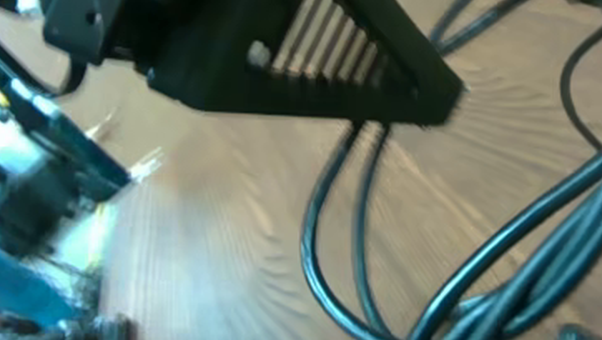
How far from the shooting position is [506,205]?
0.410m

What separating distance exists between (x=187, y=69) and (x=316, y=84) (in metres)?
0.036

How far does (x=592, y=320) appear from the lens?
1.018 feet

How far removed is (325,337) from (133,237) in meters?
0.469

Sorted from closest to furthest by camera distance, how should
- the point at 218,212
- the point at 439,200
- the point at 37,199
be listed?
the point at 439,200
the point at 218,212
the point at 37,199

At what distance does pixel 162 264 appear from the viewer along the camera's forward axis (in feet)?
2.323

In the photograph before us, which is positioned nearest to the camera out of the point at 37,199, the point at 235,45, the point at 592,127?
the point at 235,45

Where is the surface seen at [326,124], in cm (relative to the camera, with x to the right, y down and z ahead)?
(3.4, -5.9, 69.0)

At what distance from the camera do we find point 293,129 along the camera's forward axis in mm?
736

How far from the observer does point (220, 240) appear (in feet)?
2.147

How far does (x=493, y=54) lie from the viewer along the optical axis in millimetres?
560

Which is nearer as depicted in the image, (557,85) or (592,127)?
(592,127)

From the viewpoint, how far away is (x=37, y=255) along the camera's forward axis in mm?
3578

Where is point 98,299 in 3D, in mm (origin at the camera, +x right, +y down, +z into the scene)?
(-271, 173, 752)

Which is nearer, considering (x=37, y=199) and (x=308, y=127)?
(x=308, y=127)

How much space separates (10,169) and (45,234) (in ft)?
1.558

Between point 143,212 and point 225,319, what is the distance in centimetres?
37.8

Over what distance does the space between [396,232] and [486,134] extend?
0.399 ft

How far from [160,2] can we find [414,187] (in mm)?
402

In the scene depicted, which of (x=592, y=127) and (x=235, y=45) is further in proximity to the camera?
(x=592, y=127)

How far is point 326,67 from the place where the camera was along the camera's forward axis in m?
0.157

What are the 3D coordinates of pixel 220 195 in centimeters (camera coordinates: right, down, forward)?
(-10.7, 3.4, 73.8)

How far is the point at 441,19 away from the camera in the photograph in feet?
2.117
